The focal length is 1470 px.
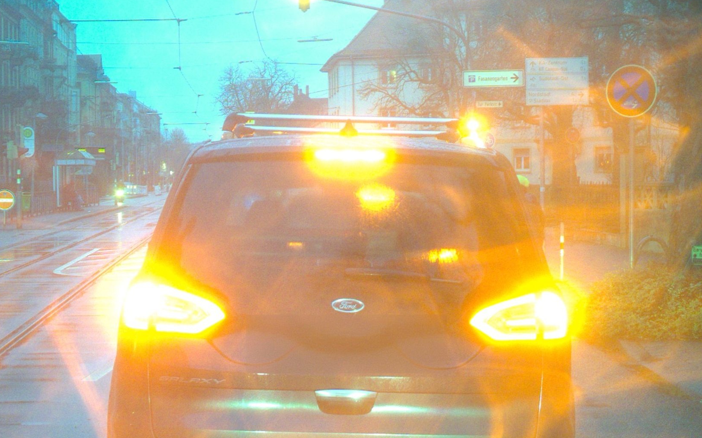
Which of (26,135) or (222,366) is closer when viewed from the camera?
(222,366)

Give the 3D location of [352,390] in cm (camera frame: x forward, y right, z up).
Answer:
(516, 1, -60)

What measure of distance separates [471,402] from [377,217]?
0.73 metres

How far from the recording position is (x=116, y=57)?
1844 inches

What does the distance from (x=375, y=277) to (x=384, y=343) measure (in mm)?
236

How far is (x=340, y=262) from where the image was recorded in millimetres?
5222

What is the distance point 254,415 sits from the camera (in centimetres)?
510

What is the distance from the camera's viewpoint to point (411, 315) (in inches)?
206

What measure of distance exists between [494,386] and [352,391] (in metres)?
0.49

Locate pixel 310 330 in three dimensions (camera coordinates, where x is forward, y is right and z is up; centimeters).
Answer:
(518, -14, -39)

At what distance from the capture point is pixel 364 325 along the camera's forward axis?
520 cm

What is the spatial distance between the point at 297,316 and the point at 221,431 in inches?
18.9

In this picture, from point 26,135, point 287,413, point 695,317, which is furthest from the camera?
point 26,135

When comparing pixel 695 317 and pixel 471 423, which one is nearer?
pixel 471 423

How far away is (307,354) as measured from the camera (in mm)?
5152

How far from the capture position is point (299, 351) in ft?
17.0

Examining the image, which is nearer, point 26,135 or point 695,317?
point 695,317

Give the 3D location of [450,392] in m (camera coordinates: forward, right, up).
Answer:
(5.11, 0.35, -0.60)

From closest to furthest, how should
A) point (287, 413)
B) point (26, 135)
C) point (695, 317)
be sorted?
point (287, 413) → point (695, 317) → point (26, 135)

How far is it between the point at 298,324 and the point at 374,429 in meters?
0.45

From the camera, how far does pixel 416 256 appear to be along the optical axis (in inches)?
204

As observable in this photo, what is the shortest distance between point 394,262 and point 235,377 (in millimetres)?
701

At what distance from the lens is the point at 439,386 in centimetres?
514
